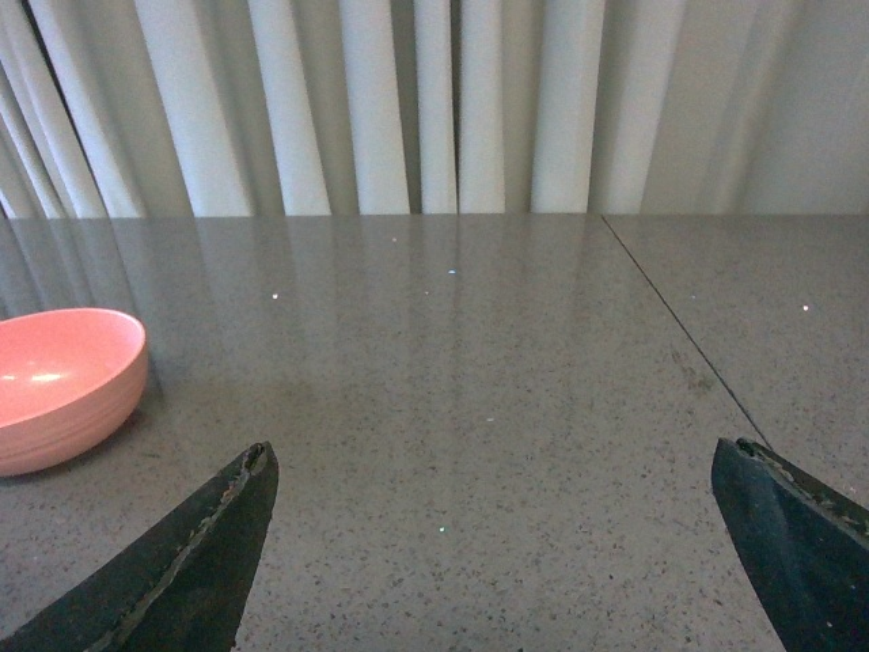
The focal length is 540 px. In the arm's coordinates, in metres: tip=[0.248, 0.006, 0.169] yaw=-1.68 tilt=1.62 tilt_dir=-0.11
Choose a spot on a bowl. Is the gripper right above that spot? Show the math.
Bowl: at (74, 366)
Where the gripper would land: below the image
Offset right in the image ≈ -0.272 m
Offset up in the image ≈ 0.247 m
Image right, in the arm's axes = (cos(yaw), sin(yaw)) = (cos(-1.68), sin(-1.68)) = (-0.109, -0.994)
Image up, in the arm's axes = (-sin(yaw), cos(yaw)) = (0.994, -0.109)
Move = offset right × image right + offset up × image up = -0.272 × (-0.109, -0.994) + 0.247 × (0.994, -0.109) = (0.275, 0.243) m
Goal = tip + move = (0.248, 0.006) + (0.275, 0.243) = (0.523, 0.249) m
Length of the move = √(0.275² + 0.243²) = 0.367 m
Lined up (within 0.02 m)? 0.367 ≥ 0.02, so no
